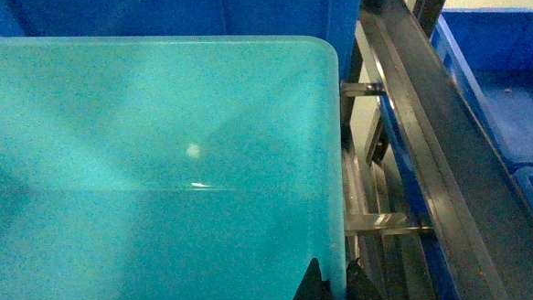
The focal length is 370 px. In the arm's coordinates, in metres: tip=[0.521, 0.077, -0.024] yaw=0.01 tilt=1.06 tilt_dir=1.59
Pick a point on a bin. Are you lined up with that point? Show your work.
Bin: at (164, 187)
Spot straight below the gripper: (333, 266)
Error right in the image ~ -0.097 m
Error up in the image ~ 0.081 m
Image right, in the arm's axes = (cos(yaw), sin(yaw)) = (cos(0.01), sin(0.01)) = (1.000, 0.010)
Image up, in the arm's axes = (-sin(yaw), cos(yaw)) = (-0.010, 1.000)
Move = error right * image right + error up * image up = -0.097 * (1.000, 0.010) + 0.081 * (-0.010, 1.000) = (-0.098, 0.080) m
Target = tip + move = (0.521, 0.077) + (-0.098, 0.080) = (0.423, 0.157) m
Distance to move = sqrt((-0.098)**2 + 0.080**2) = 0.127 m
Lined up (within 0.02 m)? 0.127 >= 0.02, so no
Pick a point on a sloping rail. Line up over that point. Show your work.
Sloping rail: at (430, 187)
Spot straight below the gripper: (333, 266)
Error right in the image ~ 0.105 m
Error up in the image ~ 0.141 m
Image right, in the arm's axes = (cos(yaw), sin(yaw)) = (cos(0.01), sin(0.01)) = (1.000, 0.010)
Image up, in the arm's axes = (-sin(yaw), cos(yaw)) = (-0.010, 1.000)
Move = error right * image right + error up * image up = 0.105 * (1.000, 0.010) + 0.141 * (-0.010, 1.000) = (0.104, 0.142) m
Target = tip + move = (0.521, 0.077) + (0.104, 0.142) = (0.625, 0.219) m
Distance to move = sqrt(0.104**2 + 0.142**2) = 0.176 m
Lined up already (within 0.02 m)? 0.176 >= 0.02, so no
